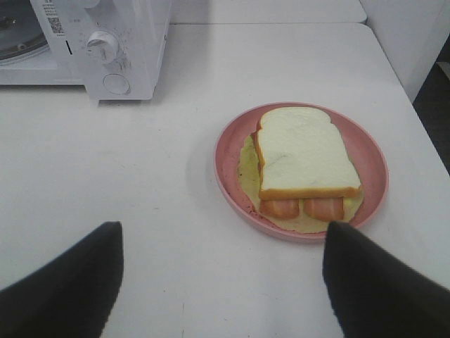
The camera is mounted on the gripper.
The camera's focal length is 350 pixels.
How much more must the gripper move forward for its fingers to be level with the pink plate seen at x=365, y=151?
Answer: Something like 32.0 cm.
By how much, and which way, is the pink plate seen at x=365, y=151 off to the side of the gripper?
Answer: Estimate: 18.8 cm to the right.
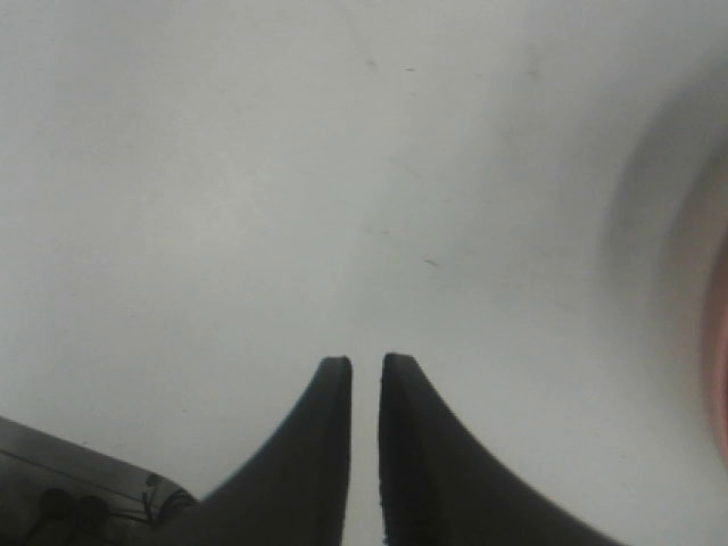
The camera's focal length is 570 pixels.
How much more must the gripper move forward for its fingers to be level with the pink plate seen at x=717, y=342?
Answer: Something like 9.0 cm.
By how much, and which way, is the pink plate seen at x=717, y=342 off to the side of the gripper?
Answer: Estimate: 13.8 cm to the right.
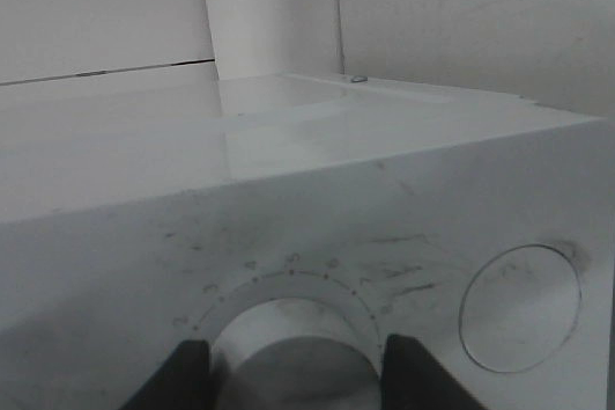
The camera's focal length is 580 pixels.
How much more must the gripper move forward for its fingers to be level with the round button?
Answer: Something like 3.0 cm.
By how much, and which way, is the round button off to the side of the gripper?
Answer: Estimate: 5.9 cm to the right.
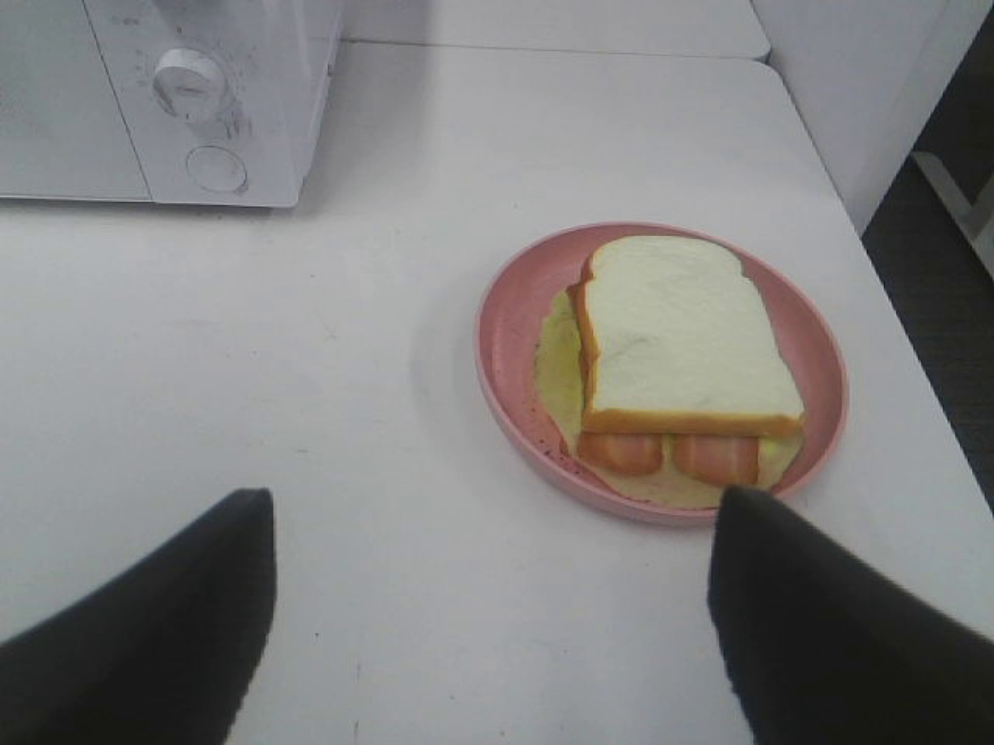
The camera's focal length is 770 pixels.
How much more must the gripper move forward for its fingers to be level with the round pink plate seen at x=513, y=365?
Answer: Something like 31.2 cm.
By how much, and which way, is the round pink plate seen at x=513, y=365 off to the side of the gripper?
Answer: Estimate: 1.6 cm to the right.
